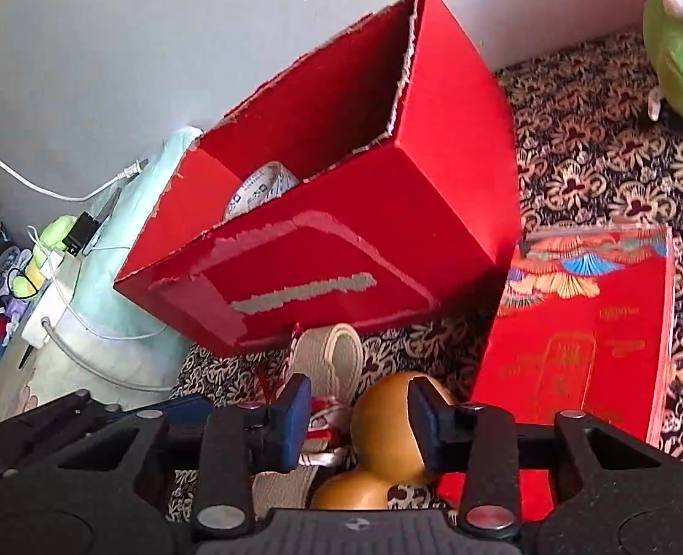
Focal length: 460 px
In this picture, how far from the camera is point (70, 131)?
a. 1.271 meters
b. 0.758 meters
b.

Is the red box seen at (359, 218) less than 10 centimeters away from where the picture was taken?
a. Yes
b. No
b.

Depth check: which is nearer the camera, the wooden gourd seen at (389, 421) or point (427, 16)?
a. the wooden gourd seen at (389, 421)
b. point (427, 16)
a.

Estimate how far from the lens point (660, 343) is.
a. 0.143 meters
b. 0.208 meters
a.

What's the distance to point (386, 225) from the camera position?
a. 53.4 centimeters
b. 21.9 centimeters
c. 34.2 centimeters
b.

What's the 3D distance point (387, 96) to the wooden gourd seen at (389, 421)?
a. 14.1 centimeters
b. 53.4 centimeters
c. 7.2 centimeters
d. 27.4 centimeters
d.

